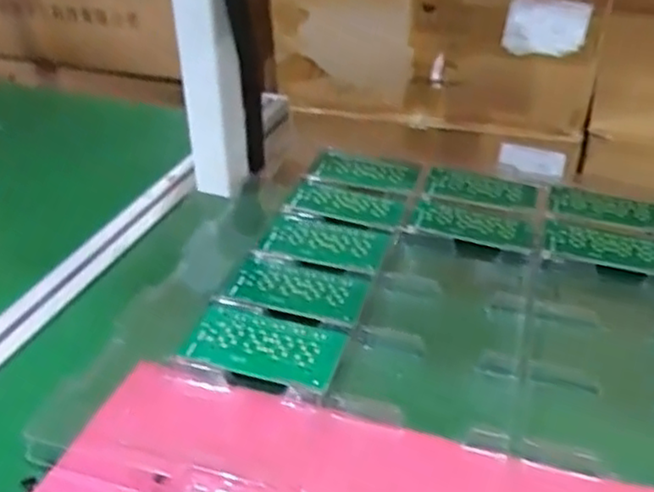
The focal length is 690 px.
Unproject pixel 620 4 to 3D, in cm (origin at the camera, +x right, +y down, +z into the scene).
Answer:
(57.0, -46.8, 133.0)

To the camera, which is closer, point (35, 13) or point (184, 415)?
point (184, 415)

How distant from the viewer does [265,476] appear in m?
0.395

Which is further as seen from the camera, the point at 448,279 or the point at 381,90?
the point at 381,90

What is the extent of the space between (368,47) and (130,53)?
461mm

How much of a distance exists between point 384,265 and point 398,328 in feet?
0.259

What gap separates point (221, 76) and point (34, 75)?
2.565ft

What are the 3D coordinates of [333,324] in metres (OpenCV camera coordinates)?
(0.005, 0.057, 0.498)

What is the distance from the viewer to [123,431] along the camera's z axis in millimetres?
423

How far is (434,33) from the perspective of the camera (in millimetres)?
1031

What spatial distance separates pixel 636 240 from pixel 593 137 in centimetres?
52.5

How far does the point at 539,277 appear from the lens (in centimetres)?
54.9

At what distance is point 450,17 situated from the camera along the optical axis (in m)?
1.011

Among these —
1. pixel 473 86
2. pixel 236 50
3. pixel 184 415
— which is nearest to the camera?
pixel 184 415

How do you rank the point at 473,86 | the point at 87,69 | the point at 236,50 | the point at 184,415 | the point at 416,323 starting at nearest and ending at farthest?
the point at 184,415 → the point at 416,323 → the point at 236,50 → the point at 473,86 → the point at 87,69

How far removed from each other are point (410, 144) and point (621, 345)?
0.691 m

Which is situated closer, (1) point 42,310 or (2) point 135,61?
(1) point 42,310

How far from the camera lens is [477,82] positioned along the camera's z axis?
1065 mm

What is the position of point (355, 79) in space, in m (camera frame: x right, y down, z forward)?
(0.046, -0.269, 1.106)

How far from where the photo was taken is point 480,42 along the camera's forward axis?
1026 mm

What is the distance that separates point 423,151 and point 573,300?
64.2 cm

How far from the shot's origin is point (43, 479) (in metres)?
0.398

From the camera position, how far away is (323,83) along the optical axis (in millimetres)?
1130
